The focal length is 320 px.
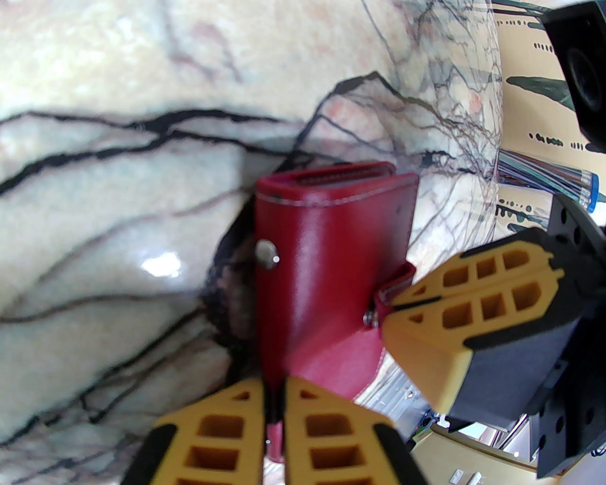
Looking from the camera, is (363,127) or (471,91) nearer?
(363,127)

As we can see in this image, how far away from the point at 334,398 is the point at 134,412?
0.053m

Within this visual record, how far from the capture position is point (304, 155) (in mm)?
87

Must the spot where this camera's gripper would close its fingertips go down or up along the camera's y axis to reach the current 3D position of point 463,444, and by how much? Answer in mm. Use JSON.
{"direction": "down", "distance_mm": 2137}

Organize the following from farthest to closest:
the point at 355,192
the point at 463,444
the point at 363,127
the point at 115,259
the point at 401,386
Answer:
1. the point at 463,444
2. the point at 401,386
3. the point at 363,127
4. the point at 355,192
5. the point at 115,259

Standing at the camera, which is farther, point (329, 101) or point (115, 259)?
point (329, 101)

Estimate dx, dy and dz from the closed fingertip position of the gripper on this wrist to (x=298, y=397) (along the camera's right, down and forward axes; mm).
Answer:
(12, -2, -17)

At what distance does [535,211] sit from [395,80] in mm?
579

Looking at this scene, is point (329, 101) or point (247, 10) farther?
point (329, 101)

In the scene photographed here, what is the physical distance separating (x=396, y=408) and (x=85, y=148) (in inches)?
13.68

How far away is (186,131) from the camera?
6.1cm

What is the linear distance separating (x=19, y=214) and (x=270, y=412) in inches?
3.39

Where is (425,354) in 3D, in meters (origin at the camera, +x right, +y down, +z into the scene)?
(0.045, 0.036, 0.081)

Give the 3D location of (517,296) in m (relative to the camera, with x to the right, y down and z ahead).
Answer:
(0.074, 0.019, 0.072)

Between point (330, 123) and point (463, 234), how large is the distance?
0.250m

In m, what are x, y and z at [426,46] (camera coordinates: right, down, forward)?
(0.082, -0.100, 0.131)

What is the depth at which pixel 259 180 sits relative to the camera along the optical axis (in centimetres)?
7.1

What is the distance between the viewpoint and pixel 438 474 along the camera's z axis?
1941mm

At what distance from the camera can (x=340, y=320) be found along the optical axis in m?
0.095

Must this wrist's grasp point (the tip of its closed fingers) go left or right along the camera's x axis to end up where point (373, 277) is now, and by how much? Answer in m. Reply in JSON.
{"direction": "right", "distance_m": 0.038}

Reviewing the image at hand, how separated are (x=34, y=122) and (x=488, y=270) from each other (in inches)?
5.18

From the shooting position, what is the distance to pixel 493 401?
0.069 m

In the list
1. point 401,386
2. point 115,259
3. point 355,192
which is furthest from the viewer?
point 401,386

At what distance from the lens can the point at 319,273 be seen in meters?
0.079

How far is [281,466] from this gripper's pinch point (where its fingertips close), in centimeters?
9.2

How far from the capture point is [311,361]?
91 millimetres

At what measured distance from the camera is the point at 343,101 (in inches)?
3.67
